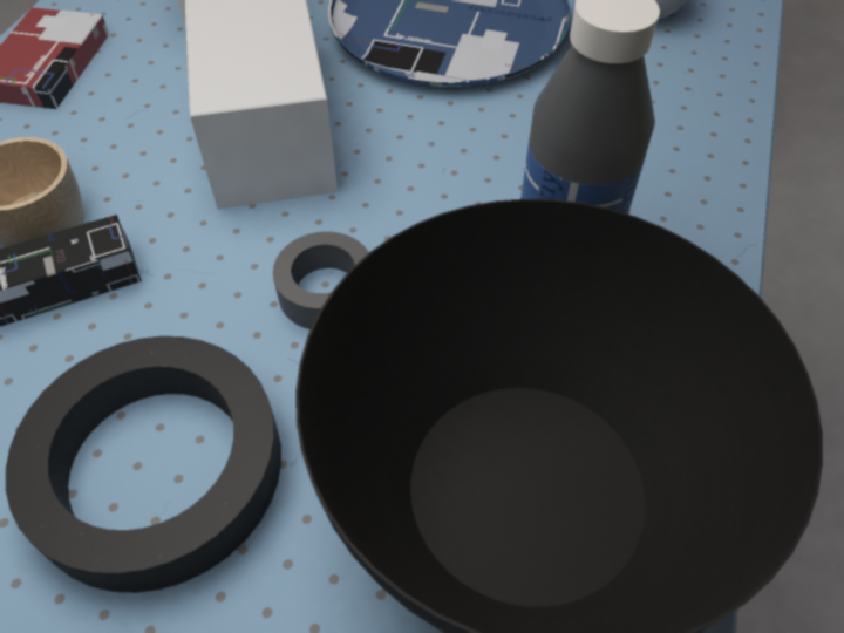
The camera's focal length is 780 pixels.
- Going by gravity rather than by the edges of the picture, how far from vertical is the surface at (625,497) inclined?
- 90 degrees
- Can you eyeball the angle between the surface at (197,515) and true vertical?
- 90 degrees
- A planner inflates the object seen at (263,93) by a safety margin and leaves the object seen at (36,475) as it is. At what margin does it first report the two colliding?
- 10.4 cm
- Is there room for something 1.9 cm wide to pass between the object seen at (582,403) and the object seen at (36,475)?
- Yes
